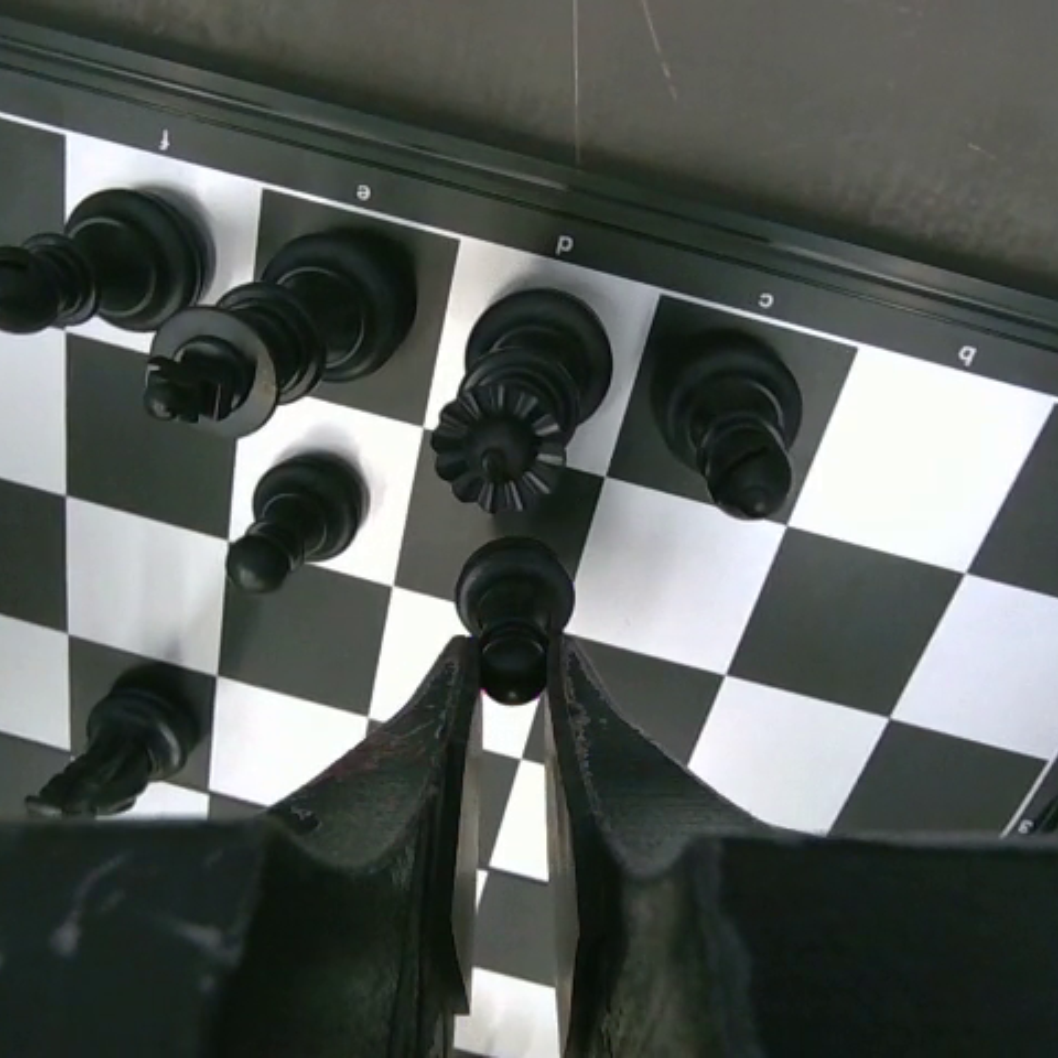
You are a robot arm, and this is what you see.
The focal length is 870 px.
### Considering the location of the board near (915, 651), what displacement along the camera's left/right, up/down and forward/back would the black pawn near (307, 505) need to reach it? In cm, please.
right by 11.8 centimeters, down by 2.9 centimeters, forward by 1.2 centimeters

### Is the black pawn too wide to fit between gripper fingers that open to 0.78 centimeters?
yes

